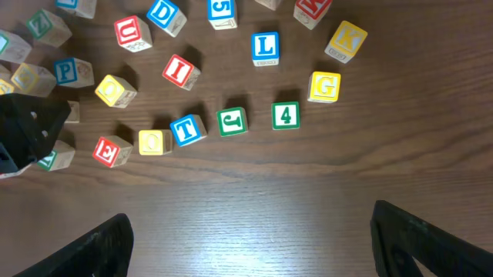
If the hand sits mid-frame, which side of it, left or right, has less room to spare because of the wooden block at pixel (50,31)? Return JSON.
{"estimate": "left"}
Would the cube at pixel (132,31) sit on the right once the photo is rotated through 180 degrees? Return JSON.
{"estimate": "yes"}
